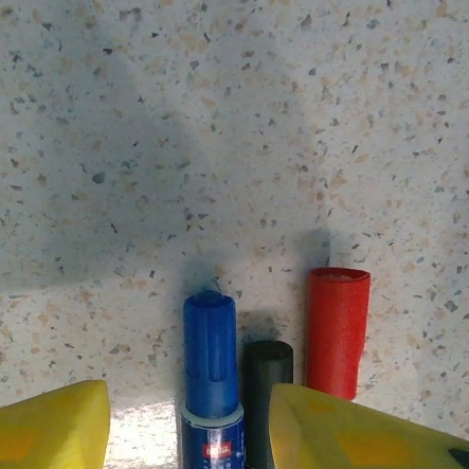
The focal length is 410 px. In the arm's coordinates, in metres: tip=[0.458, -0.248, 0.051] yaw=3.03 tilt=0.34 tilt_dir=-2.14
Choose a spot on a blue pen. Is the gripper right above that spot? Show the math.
Blue pen: pixel (212, 415)
Going straight down, the gripper lands at: (171, 344)
Offset right in the image ≈ 0.010 m
Offset up in the image ≈ -0.016 m
Image right, in the arm's axes = (cos(yaw), sin(yaw)) = (cos(3.03), sin(3.03)) = (-0.994, 0.111)
Image up, in the arm's axes = (-sin(yaw), cos(yaw)) = (-0.111, -0.994)
Move = offset right × image right + offset up × image up = 0.010 × (-0.994, 0.111) + (-0.016) × (-0.111, -0.994) = (-0.008, 0.017) m
New position = tip + move = (0.458, -0.248) + (-0.008, 0.017) = (0.450, -0.231) m
Length of the move = √((-0.008)² + 0.017²) = 0.019 m
Lined up (within 0.02 m)? 0.019 < 0.02, so yes
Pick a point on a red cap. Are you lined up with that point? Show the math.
Red cap: pixel (337, 290)
Going straight down, the gripper lands at: (171, 344)
Offset right in the image ≈ 0.045 m
Offset up in the image ≈ 0.019 m
Image right, in the arm's axes = (cos(yaw), sin(yaw)) = (cos(3.03), sin(3.03)) = (-0.994, 0.111)
Image up, in the arm's axes = (-sin(yaw), cos(yaw)) = (-0.111, -0.994)
Move = offset right × image right + offset up × image up = 0.045 × (-0.994, 0.111) + 0.019 × (-0.111, -0.994) = (-0.047, -0.014) m
New position = tip + move = (0.458, -0.248) + (-0.047, -0.014) = (0.411, -0.262) m
Length of the move = √((-0.047)² + (-0.014)²) = 0.049 m
Lined up (within 0.02 m)? 0.049 ≥ 0.02, so no
